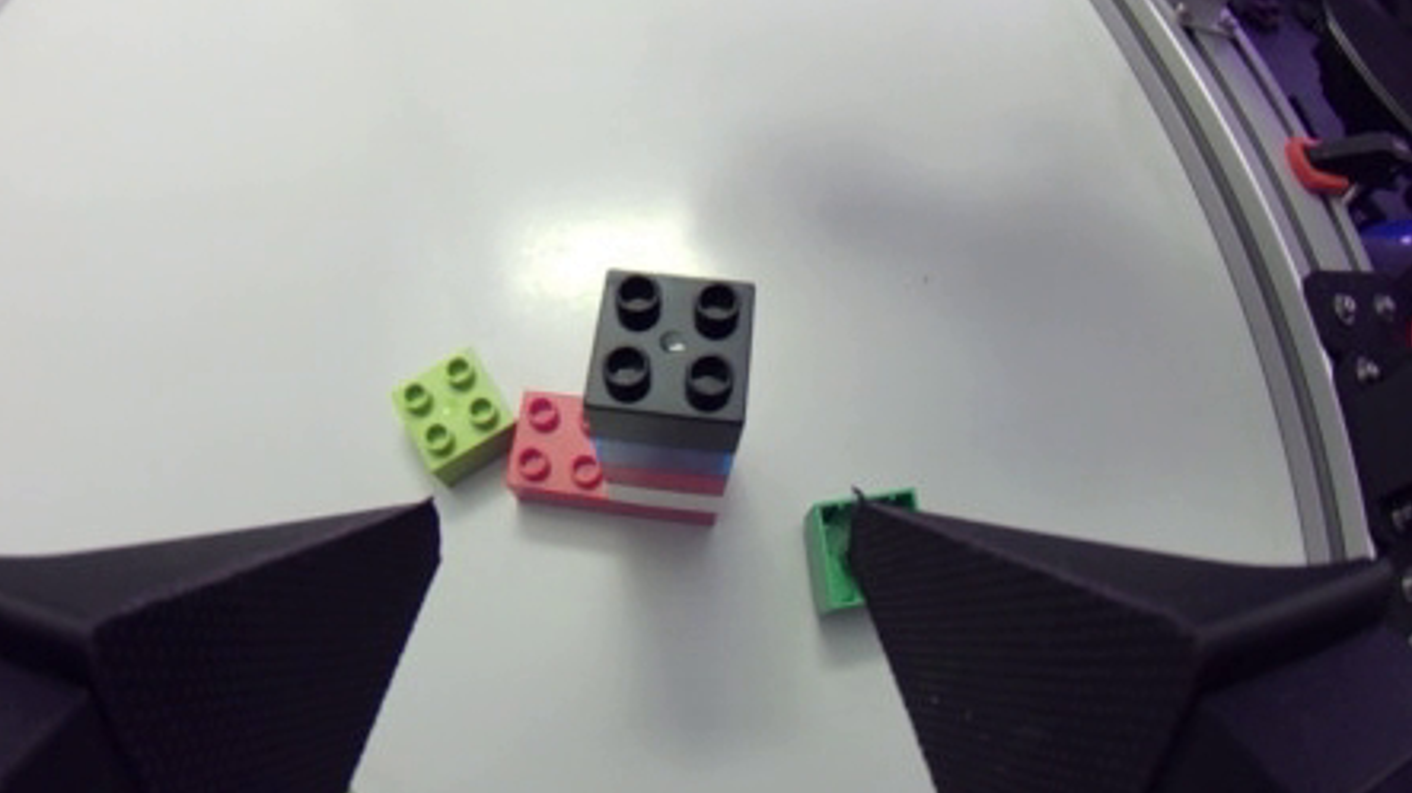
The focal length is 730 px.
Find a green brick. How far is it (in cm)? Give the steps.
Location: (457, 415)
Endpoints: (430, 371), (483, 462)
Size in the image = sqrt((483 - 430)^2 + (462 - 371)^2) = 105 px
Real size: about 3.3 cm
Distance = focal length * real size / size in the image = 730 * 3.3 / 105 = 22.9 cm
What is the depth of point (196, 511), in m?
0.22
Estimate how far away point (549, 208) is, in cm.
27.6
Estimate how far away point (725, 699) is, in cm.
19.4
